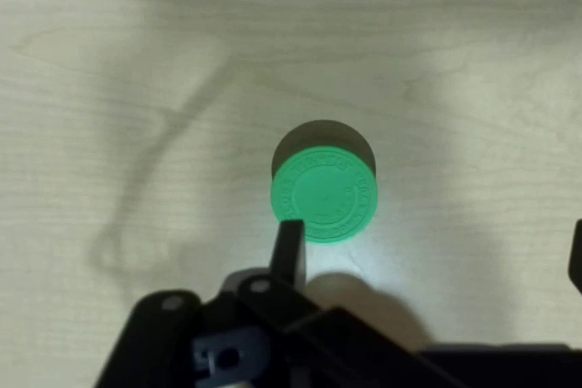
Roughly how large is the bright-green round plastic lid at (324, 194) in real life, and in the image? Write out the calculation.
Actual size ≈ 6.7 cm
Opposite edges: (271, 194), (377, 194)
Size in the image = 377 - 271 = 106 px
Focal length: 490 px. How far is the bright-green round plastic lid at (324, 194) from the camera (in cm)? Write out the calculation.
Distance = focal length · actual size / size in the image = 490 · 6.7 / 106 = 31.0 cm
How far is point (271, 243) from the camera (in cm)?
34.7
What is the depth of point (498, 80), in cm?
31.4
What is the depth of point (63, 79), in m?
0.303
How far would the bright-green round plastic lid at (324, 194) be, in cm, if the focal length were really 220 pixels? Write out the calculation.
Distance = focal length · actual size / size in the image = 220 · 6.7 / 106 = 13.9 cm
